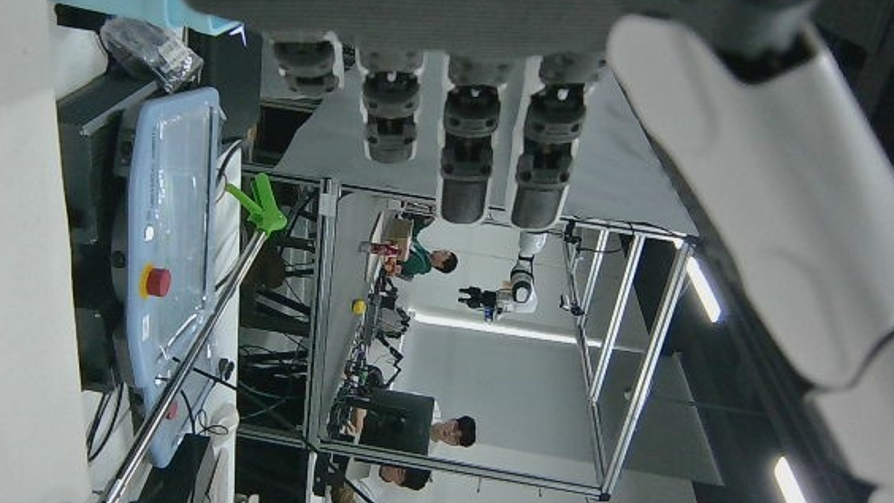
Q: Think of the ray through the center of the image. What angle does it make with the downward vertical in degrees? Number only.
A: 88
